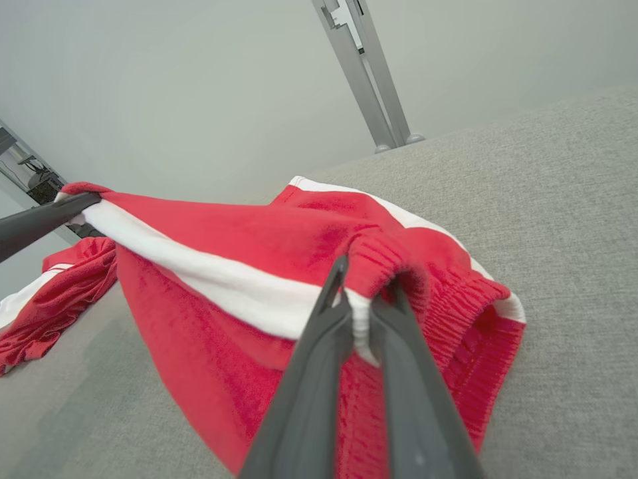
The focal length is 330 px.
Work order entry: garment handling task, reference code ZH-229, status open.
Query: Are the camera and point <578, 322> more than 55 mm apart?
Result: Yes
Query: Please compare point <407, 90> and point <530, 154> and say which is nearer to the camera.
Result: Point <530, 154>
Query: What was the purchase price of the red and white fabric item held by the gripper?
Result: The photo cannot tell.
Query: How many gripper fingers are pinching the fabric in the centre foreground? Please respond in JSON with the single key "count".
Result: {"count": 2}
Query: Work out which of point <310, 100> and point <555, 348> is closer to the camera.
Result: Point <555, 348>
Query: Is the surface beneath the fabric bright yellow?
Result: No, it is grey.
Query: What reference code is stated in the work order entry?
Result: The reference code stated in the work order entry is ZH-229.
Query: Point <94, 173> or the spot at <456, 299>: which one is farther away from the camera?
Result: Point <94, 173>
